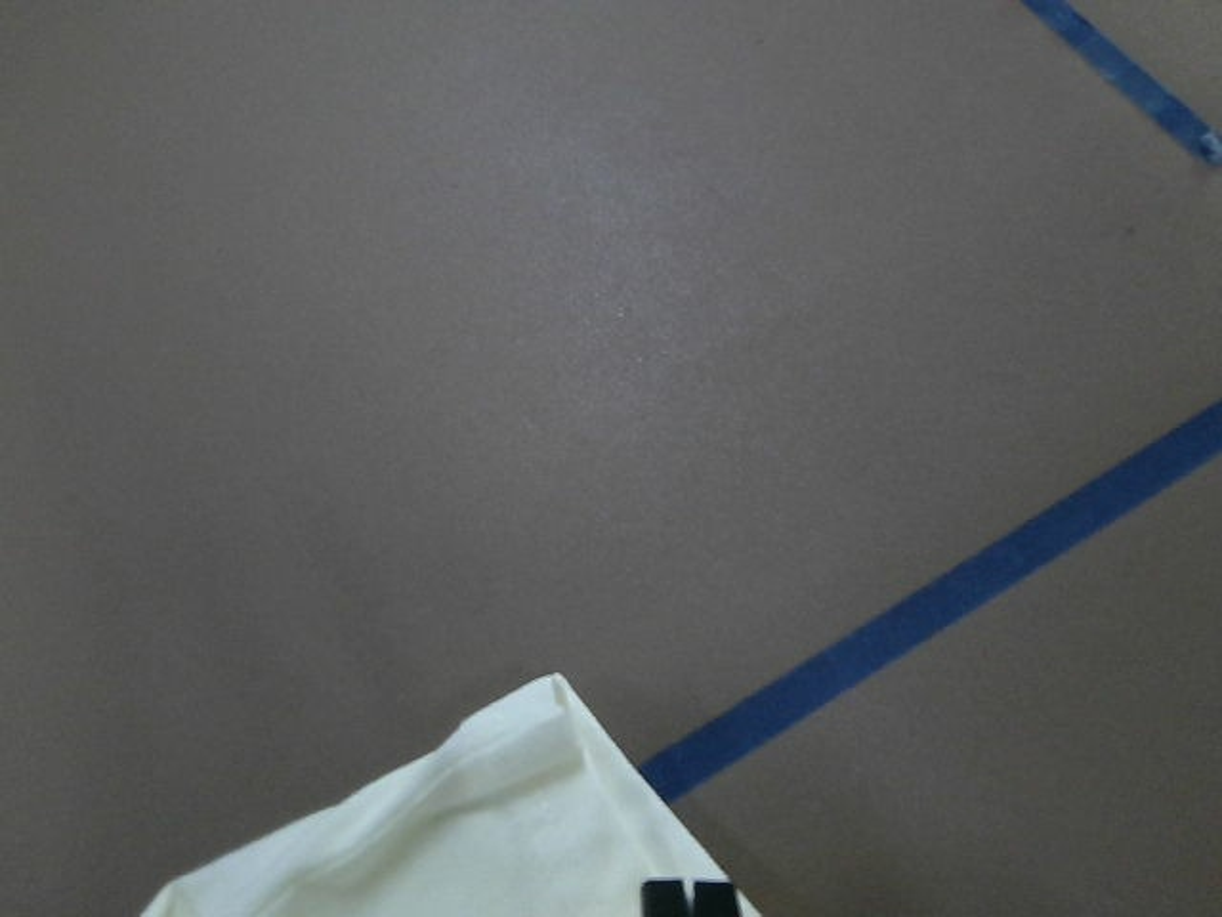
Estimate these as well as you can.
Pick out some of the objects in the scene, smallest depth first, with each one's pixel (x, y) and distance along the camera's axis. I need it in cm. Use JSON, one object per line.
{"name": "white cloth", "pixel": [527, 809], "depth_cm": 18.8}
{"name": "blue tape", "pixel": [718, 744], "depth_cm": 19.5}
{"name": "blue tape", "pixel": [1186, 127], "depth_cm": 23.9}

